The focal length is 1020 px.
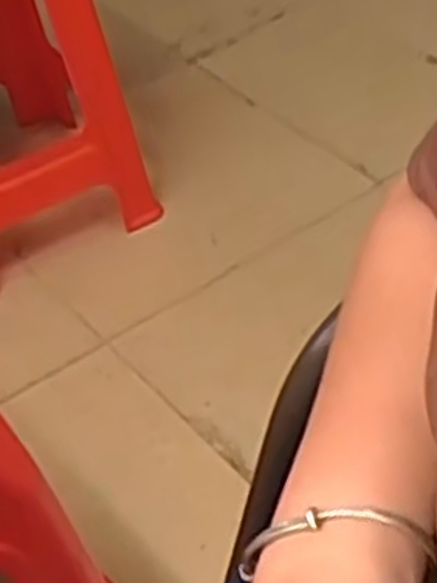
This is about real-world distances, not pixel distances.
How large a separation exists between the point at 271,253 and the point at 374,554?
1139mm

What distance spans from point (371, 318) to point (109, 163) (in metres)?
1.084

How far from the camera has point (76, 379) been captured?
1.326m

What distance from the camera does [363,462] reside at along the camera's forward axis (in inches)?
13.08

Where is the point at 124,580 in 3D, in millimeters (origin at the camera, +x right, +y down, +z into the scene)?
(-99, 304, 1055)

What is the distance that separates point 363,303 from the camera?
0.410m

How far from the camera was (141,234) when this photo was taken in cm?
148.4

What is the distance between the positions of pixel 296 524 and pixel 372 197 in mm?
1251

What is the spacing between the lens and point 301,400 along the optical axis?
544 millimetres

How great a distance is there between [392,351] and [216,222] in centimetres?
112.4

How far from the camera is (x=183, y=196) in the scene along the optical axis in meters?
1.516

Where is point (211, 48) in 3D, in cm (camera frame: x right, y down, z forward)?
(-1.0, -41.6, 183.5)

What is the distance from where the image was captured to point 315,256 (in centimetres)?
141.2

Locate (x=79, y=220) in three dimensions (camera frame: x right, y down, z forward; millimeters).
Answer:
(-196, -98, 1482)

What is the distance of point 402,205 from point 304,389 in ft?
0.485

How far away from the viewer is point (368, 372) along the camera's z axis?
1.213 feet

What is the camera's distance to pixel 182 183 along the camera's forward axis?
1.536m

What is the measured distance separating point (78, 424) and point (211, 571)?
11.15 inches
